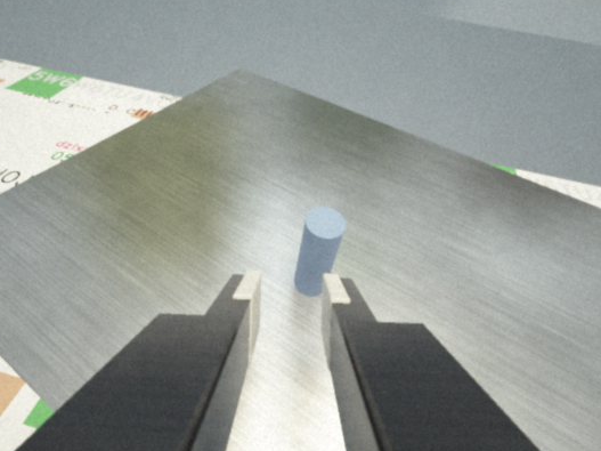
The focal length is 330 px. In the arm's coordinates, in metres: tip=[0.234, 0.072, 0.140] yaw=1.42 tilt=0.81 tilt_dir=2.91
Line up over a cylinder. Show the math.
Cylinder: pixel (318, 249)
Where the gripper would land if lowered vertically: (282, 343)
Gap right in the picture ≈ 0.014 m
Gap up in the picture ≈ 0.030 m
Picture right, in the arm's axes = (cos(yaw), sin(yaw)) = (cos(1.42), sin(1.42)) = (0.150, 0.989)
Picture up, in the arm's axes = (-sin(yaw), cos(yaw)) = (-0.989, 0.150)
Move = gap right × picture right + gap up × picture up = 0.014 × (0.150, 0.989) + 0.030 × (-0.989, 0.150) = (-0.028, 0.018) m
Target = tip + move = (0.234, 0.072) + (-0.028, 0.018) = (0.206, 0.090) m
Distance to move = √((-0.028)² + 0.018²) = 0.033 m
Lined up before moving (within 0.02 m)? 0.033 ≥ 0.02, so no
